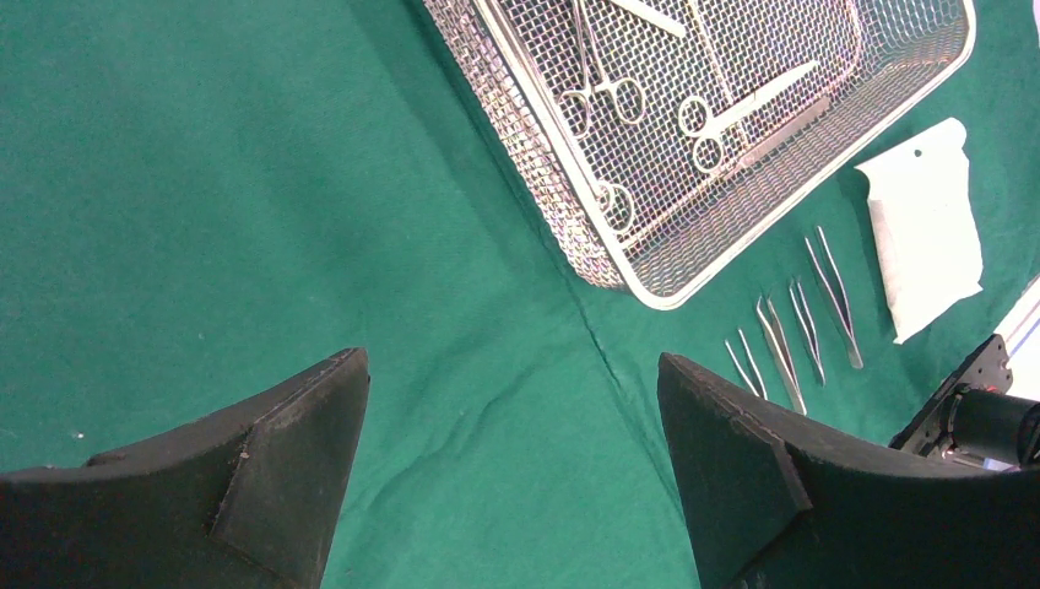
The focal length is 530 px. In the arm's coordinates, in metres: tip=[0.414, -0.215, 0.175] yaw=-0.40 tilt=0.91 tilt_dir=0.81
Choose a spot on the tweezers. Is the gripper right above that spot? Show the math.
Tweezers: pixel (839, 300)
Spot straight below the gripper: (399, 320)
Gap right in the image ≈ 0.365 m
Gap up in the image ≈ 0.004 m
Image right, in the arm's axes = (cos(yaw), sin(yaw)) = (cos(-0.40), sin(-0.40)) = (0.921, -0.389)
Image up, in the arm's axes = (-sin(yaw), cos(yaw)) = (0.389, 0.921)
Move = gap right * image right + gap up * image up = 0.365 * (0.921, -0.389) + 0.004 * (0.389, 0.921) = (0.338, -0.138) m
New position = tip + move = (0.414, -0.215) + (0.338, -0.138) = (0.752, -0.353) m
Length of the move = sqrt(0.338^2 + (-0.138)^2) = 0.365 m
Lined up (within 0.02 m)? 0.365 >= 0.02, so no
